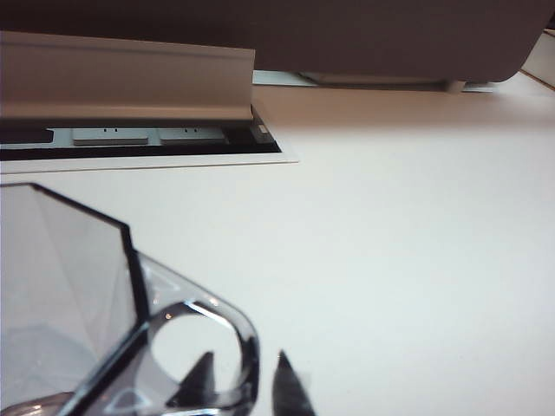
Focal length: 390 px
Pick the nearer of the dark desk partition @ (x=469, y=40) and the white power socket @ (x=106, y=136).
The white power socket.
